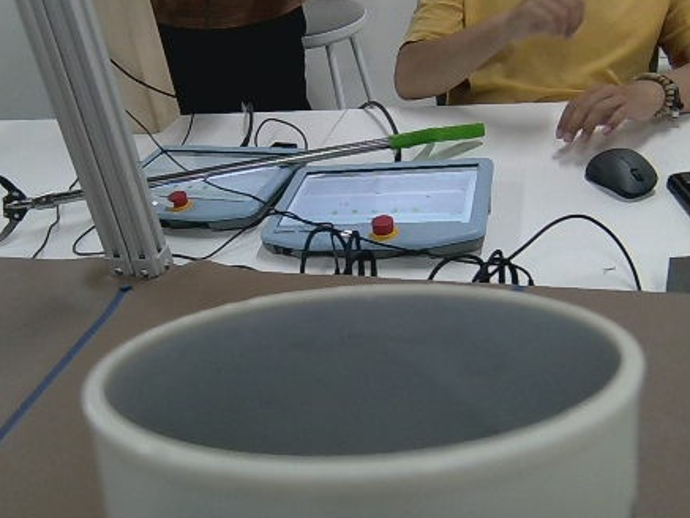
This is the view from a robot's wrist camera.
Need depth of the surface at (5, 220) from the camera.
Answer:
Depth: 1204 millimeters.
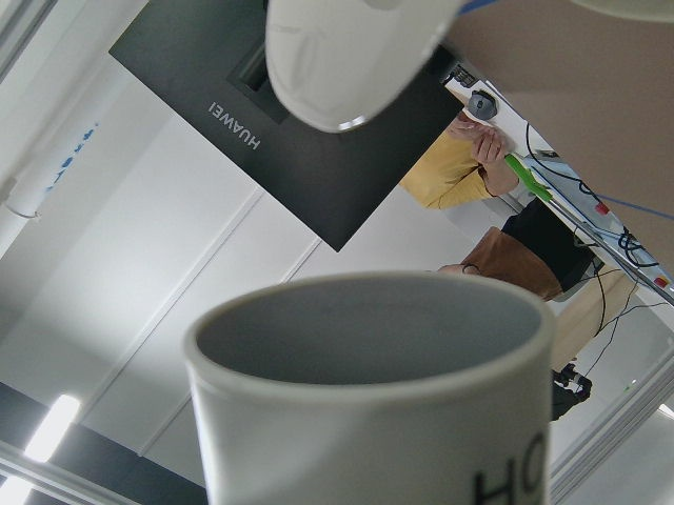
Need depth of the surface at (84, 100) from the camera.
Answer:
Depth: 2016 millimeters.
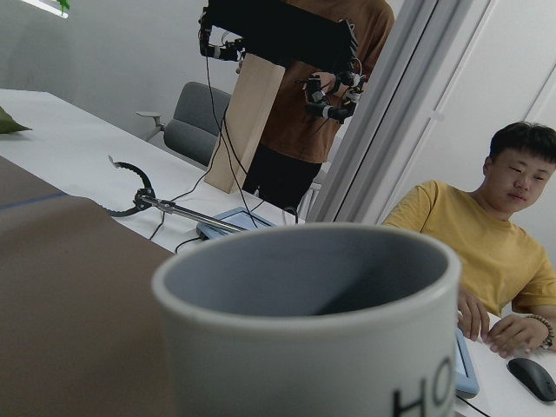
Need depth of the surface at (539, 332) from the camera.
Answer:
Depth: 935 millimeters.
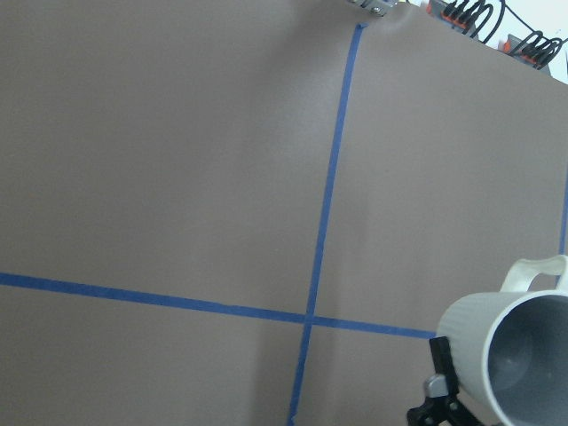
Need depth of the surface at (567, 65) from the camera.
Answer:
Depth: 798 millimeters.
